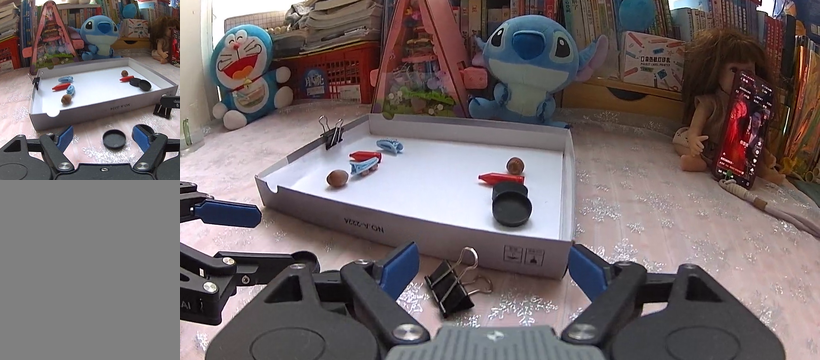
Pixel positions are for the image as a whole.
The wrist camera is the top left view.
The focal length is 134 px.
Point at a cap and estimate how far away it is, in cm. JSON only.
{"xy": [114, 139], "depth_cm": 18.0}
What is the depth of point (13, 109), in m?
0.229
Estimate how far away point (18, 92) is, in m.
0.288
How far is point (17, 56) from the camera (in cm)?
42.1
